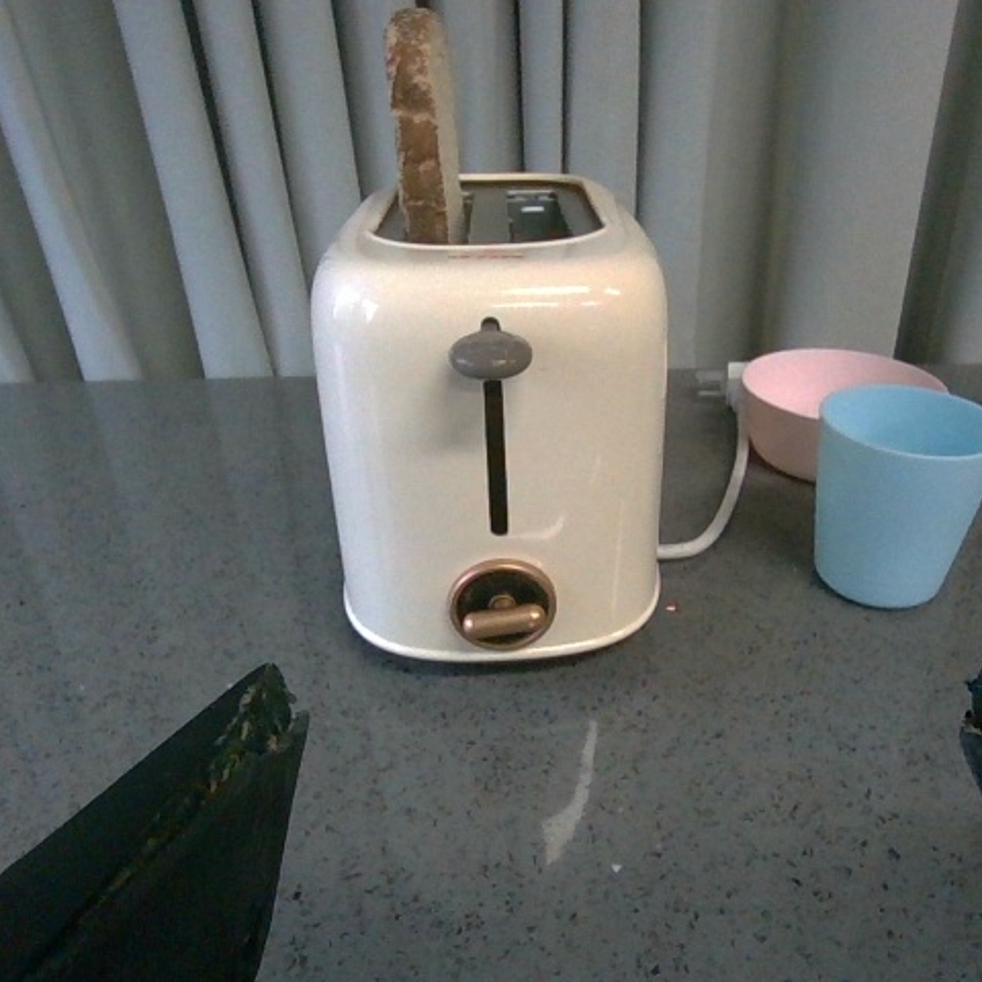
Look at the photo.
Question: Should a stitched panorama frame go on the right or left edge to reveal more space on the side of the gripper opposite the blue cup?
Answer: left

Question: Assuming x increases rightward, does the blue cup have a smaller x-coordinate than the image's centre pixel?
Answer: no

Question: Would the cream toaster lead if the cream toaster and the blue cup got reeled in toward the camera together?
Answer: yes

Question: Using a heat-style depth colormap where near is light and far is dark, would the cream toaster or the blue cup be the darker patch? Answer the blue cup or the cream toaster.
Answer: the blue cup

